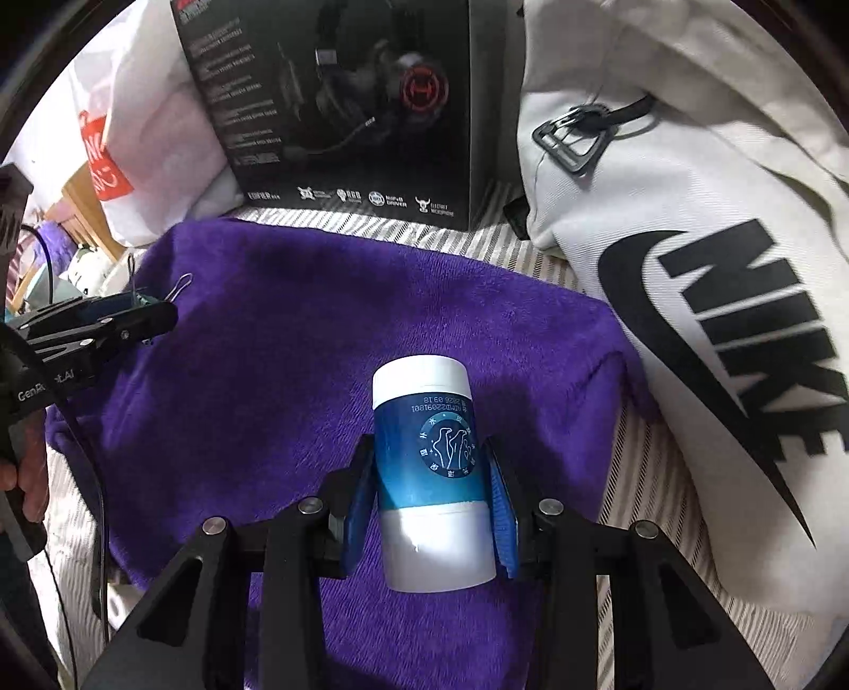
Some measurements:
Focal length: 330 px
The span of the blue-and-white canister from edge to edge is 33 mm.
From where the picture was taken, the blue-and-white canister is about 86 mm away.
